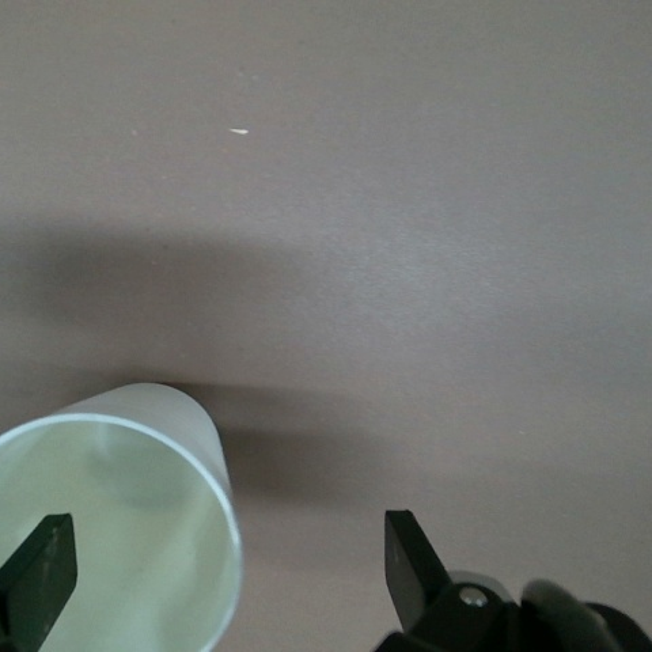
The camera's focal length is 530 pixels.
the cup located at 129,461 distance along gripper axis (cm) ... 4.5
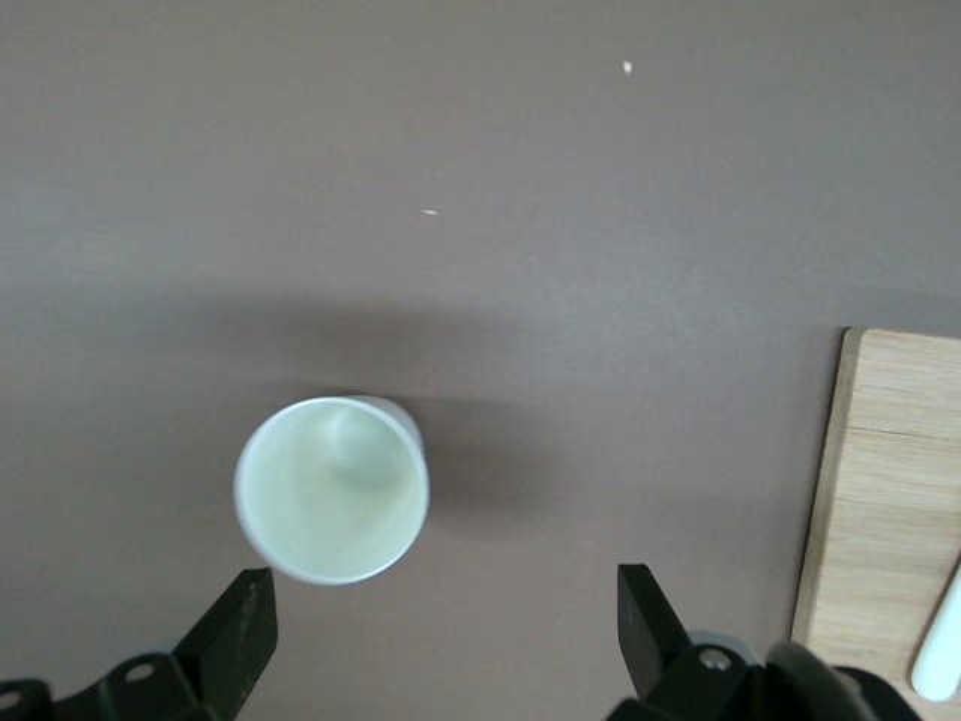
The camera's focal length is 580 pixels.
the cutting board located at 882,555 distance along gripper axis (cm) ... 13.2
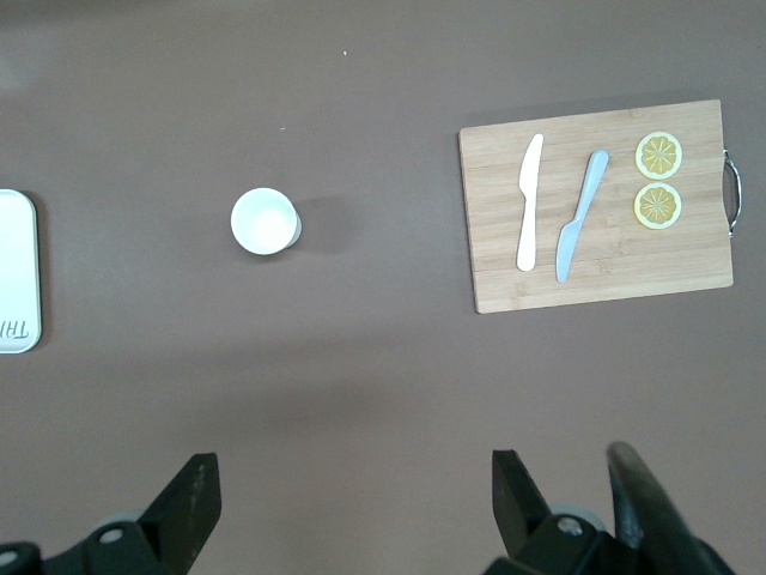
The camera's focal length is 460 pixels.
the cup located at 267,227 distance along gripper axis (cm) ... 42.1
